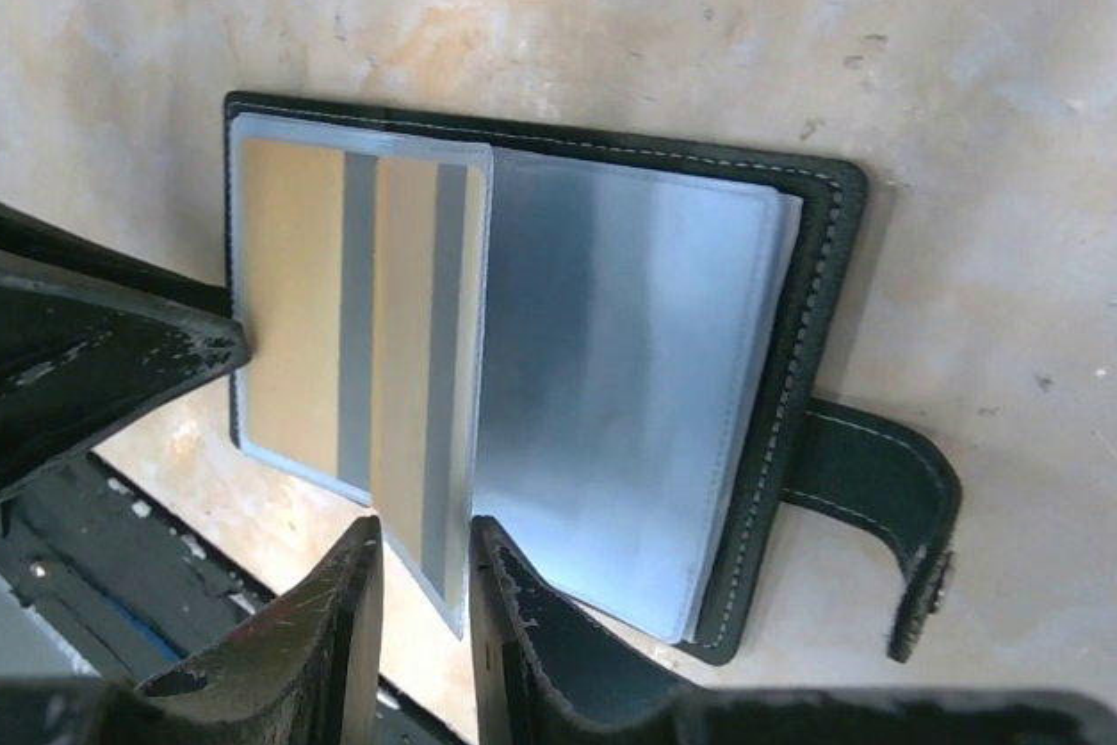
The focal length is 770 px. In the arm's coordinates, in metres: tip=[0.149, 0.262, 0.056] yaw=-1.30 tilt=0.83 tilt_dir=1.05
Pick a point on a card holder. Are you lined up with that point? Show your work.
Card holder: at (838, 462)
Where the gripper would land if it went straight down: (436, 525)
Gap right in the picture ≈ 0.063 m
Gap up in the picture ≈ 0.017 m
Picture right, in the arm's axes = (cos(yaw), sin(yaw)) = (cos(-1.30), sin(-1.30)) = (0.267, -0.964)
Picture up, in the arm's axes = (-sin(yaw), cos(yaw)) = (0.964, 0.267)
Move = gap right × picture right + gap up × picture up = 0.063 × (0.267, -0.964) + 0.017 × (0.964, 0.267) = (0.033, -0.056) m
Target = tip + move = (0.149, 0.262) + (0.033, -0.056) = (0.182, 0.206) m
Length of the move = √(0.033² + (-0.056)²) = 0.065 m
Lined up (within 0.02 m)? 0.065 ≥ 0.02, so no
